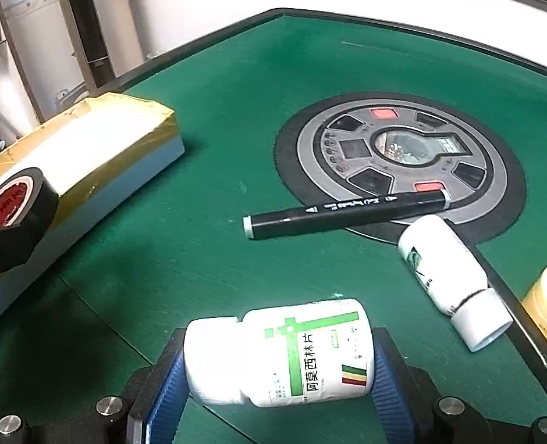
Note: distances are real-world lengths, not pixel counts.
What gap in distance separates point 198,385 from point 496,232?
225mm

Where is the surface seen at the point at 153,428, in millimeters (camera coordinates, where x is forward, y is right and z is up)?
(65, -26, -44)

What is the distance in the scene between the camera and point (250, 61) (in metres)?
0.467

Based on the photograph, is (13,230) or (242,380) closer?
(242,380)

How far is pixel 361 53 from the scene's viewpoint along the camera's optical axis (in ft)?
1.546

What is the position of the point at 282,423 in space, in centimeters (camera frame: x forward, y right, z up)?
(14.9, 0.4, -9.5)

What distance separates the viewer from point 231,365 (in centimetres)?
8.4

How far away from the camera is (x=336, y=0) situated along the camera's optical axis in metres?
1.129

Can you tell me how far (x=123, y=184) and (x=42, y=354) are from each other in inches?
5.61

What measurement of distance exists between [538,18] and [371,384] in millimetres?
1289

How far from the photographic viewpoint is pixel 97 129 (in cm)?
34.5

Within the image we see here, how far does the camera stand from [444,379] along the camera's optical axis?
0.507 ft

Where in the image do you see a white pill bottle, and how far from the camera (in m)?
(280, 353), 0.083 m

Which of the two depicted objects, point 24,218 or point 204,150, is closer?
point 24,218

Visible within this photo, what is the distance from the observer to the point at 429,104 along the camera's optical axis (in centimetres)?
35.0

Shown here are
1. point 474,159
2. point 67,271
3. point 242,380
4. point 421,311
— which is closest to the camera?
point 242,380

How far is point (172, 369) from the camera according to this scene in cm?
8.3

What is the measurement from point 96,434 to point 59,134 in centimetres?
38.9
